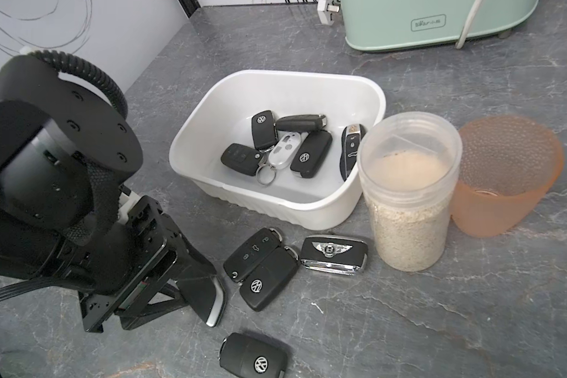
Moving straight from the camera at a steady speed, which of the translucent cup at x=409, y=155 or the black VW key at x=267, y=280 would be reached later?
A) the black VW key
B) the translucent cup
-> A
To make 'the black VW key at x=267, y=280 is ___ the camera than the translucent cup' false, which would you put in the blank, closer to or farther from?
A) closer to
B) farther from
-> A
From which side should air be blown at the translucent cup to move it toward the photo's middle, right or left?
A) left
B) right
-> B
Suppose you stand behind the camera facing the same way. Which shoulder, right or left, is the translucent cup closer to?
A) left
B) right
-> B
